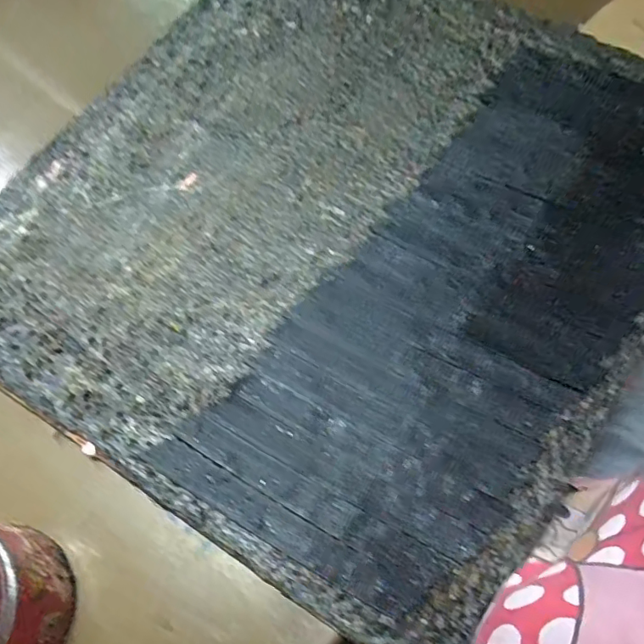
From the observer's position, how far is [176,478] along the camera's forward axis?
1.163 ft

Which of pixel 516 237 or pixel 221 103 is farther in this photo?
pixel 221 103

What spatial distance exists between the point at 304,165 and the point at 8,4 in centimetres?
41.7

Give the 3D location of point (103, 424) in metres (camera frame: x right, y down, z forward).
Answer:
(-0.164, 0.078, 0.373)

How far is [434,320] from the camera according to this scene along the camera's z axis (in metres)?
0.422

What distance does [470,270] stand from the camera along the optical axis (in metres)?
0.444

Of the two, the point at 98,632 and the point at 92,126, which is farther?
the point at 92,126

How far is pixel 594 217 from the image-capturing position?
477mm

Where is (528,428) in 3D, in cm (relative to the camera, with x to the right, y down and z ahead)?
(14.8, 8.0, 38.6)

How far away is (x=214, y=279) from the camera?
0.434 metres

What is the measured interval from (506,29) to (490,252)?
10.30 inches

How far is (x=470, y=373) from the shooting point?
400 millimetres

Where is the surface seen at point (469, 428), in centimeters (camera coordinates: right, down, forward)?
(10.5, 7.9, 38.0)

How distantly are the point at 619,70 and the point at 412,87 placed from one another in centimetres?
18.8

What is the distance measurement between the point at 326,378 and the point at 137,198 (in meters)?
0.242

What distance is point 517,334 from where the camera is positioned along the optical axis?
1.383 ft

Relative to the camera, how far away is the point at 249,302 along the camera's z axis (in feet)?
1.397

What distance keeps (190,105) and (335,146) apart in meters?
0.149

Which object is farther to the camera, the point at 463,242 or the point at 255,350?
the point at 463,242

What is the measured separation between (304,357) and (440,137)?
25.1 cm

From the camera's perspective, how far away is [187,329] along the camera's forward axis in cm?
41.3

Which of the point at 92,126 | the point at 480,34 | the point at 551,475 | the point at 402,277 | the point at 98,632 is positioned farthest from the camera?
the point at 480,34

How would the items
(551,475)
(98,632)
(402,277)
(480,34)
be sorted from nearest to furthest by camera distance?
(98,632) < (551,475) < (402,277) < (480,34)
